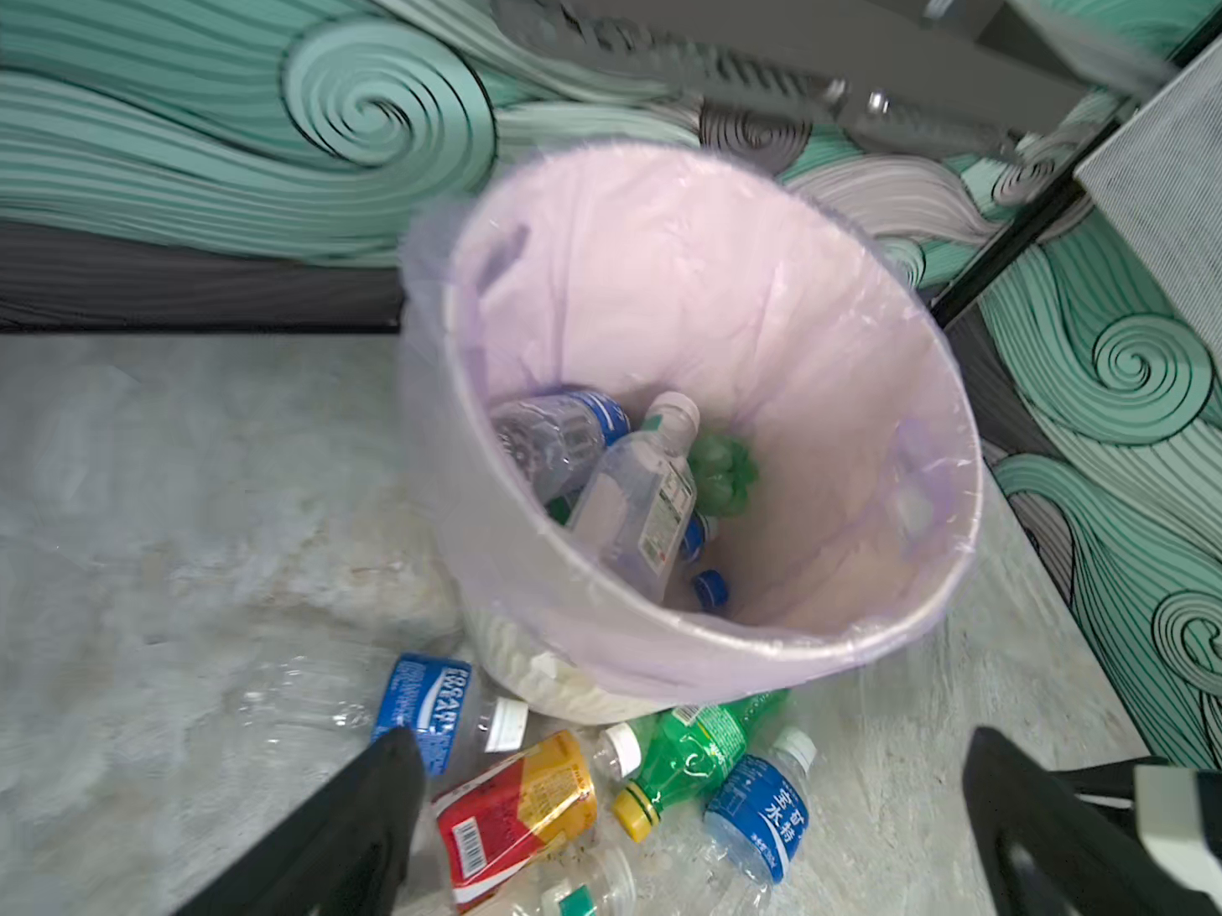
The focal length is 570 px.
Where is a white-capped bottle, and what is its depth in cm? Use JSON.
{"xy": [634, 508], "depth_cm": 36.1}
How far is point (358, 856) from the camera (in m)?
0.074
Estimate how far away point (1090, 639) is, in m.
0.744
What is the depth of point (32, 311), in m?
0.433
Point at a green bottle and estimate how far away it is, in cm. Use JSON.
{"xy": [701, 736], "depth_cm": 40.0}
